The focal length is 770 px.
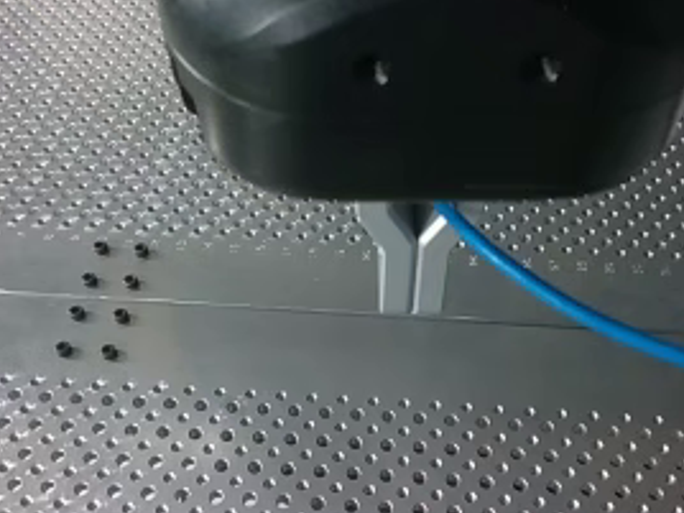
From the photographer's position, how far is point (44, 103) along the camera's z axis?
69.0 cm

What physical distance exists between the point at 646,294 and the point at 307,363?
248mm

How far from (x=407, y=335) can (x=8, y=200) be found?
1.087 feet

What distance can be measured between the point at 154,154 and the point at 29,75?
166 millimetres

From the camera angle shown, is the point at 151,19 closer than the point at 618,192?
No

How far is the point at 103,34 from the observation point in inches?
29.82

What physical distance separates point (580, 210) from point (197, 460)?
346 millimetres

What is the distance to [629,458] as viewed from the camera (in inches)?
18.60

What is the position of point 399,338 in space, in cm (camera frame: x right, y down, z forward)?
(3.9, 5.6, 52.9)

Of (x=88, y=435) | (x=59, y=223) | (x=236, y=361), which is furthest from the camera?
(x=59, y=223)

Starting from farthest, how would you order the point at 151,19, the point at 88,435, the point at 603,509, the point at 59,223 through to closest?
1. the point at 151,19
2. the point at 59,223
3. the point at 88,435
4. the point at 603,509

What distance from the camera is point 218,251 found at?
58.0 centimetres

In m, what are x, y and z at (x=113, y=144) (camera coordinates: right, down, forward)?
(-0.192, -0.094, 0.656)

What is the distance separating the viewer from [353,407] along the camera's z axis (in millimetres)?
495

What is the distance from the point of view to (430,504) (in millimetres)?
453

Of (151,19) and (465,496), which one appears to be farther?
(151,19)

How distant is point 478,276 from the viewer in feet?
1.854

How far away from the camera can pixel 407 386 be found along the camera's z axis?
1.654 ft

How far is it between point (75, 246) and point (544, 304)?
1.137ft

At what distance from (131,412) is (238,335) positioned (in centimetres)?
8.6

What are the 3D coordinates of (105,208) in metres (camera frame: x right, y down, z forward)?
(-0.184, -0.038, 0.608)

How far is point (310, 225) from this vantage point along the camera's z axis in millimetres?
597
